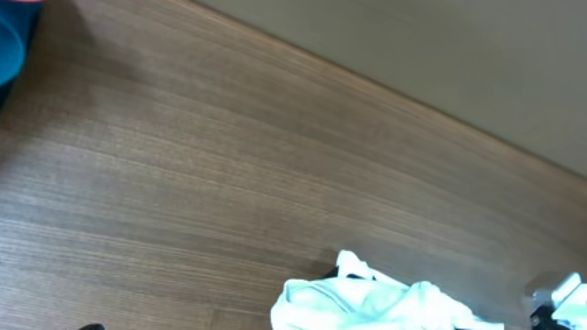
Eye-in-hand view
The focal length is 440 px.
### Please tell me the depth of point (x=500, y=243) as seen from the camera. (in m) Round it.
0.52 meters

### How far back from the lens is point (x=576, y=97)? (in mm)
455 millimeters

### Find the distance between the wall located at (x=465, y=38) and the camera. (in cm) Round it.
42 centimeters

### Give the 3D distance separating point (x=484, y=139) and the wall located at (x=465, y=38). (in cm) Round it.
19 centimeters

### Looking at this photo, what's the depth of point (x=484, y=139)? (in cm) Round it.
56 centimeters

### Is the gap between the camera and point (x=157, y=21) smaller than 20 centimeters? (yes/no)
no

